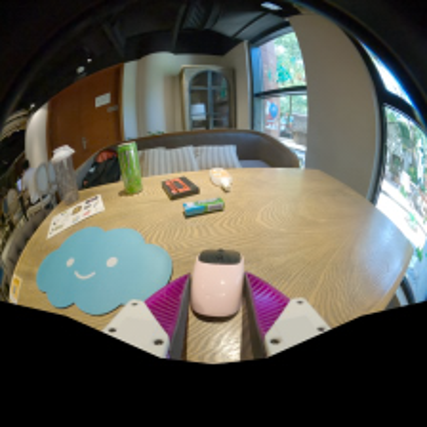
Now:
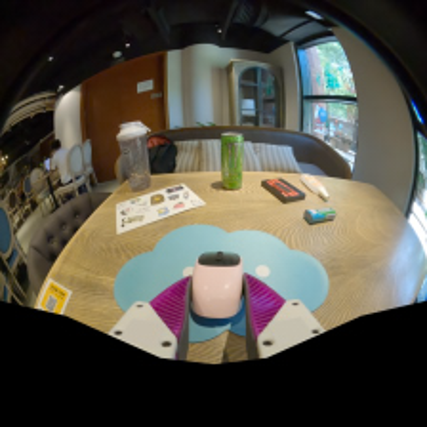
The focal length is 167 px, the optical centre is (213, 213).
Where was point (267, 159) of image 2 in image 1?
[206, 160]
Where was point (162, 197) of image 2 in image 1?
[81, 207]
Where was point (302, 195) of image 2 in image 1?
[195, 189]
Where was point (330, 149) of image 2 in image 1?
[277, 142]
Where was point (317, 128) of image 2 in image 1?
[268, 124]
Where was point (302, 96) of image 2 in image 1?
[252, 94]
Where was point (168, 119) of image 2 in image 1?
[123, 131]
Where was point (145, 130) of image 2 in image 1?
[69, 152]
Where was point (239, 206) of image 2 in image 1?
[127, 208]
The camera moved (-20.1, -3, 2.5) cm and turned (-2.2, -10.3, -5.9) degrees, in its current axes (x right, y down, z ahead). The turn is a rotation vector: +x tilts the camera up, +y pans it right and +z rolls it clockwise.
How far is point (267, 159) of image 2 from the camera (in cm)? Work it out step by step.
In image 1: (206, 160)
Lens distortion: too large to triangulate
Depth ≈ 119.0 cm
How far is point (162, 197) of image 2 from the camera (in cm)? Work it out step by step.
In image 1: (81, 207)
Lens distortion: too large to triangulate
Depth ≈ 44.8 cm
